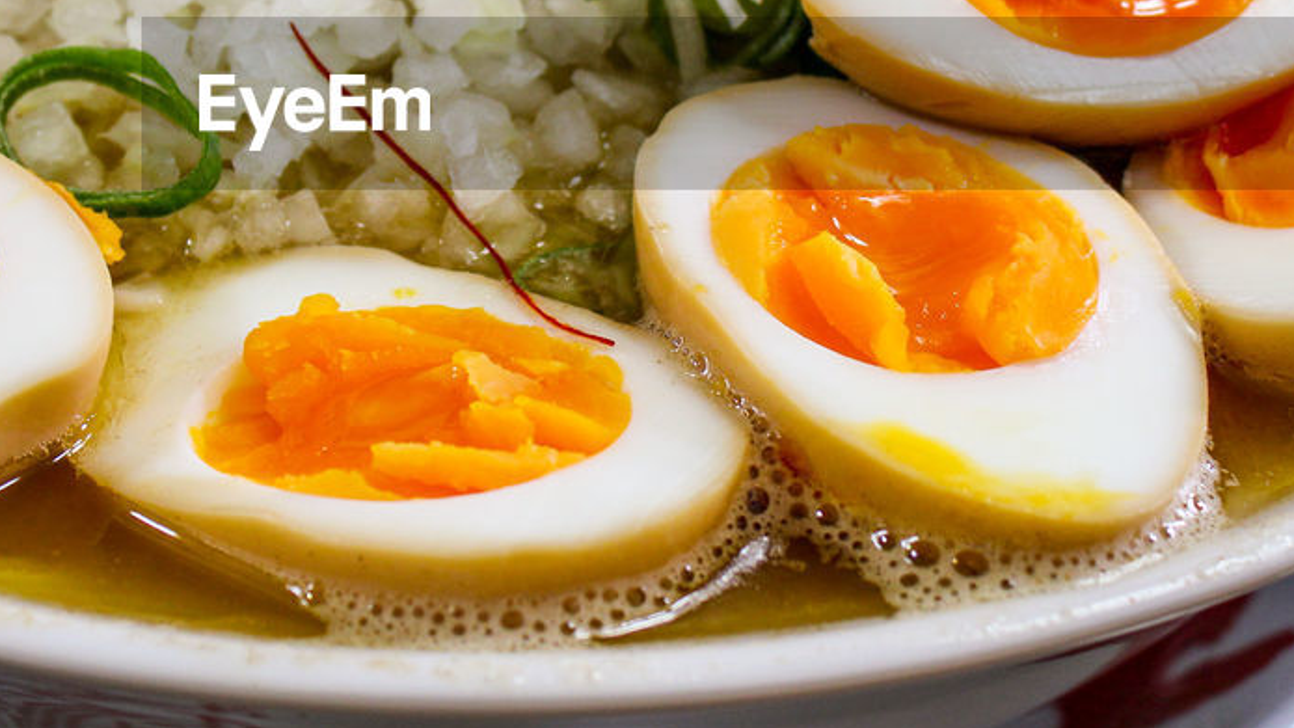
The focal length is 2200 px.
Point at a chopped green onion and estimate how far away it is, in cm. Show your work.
Location: (123, 82)
Edges: (12, 66), (216, 177)
Apparent size = √((216 - 12)² + (177 - 66)²) = 232 px
Real size ≈ 2.2 cm
Distance = focal length · real size / apparent size = 2200 · 2.2 / 232 = 20.9 cm
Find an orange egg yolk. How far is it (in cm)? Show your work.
Location: (410, 404)
Edges: (194, 429), (628, 401)
Apparent size = √((628 - 194)² + (429 - 401)²) = 435 px
Real size ≈ 3.5 cm
Distance = focal length · real size / apparent size = 2200 · 3.5 / 435 = 17.7 cm
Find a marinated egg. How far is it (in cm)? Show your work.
Location: (406, 427)
Edges: (107, 384), (740, 473)
Apparent size = √((740 - 107)² + (473 - 384)²) = 639 px
Real size ≈ 5.2 cm
Distance = focal length · real size / apparent size = 2200 · 5.2 / 639 = 17.9 cm
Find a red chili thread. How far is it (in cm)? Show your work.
Location: (455, 209)
Edges: (285, 23), (600, 345)
Apparent size = √((600 - 285)² + (345 - 23)²) = 450 px
Real size ≈ 4.1 cm
Distance = focal length · real size / apparent size = 2200 · 4.1 / 450 = 20.0 cm
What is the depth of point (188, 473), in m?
0.178
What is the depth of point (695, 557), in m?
0.179
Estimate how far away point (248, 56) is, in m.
0.214
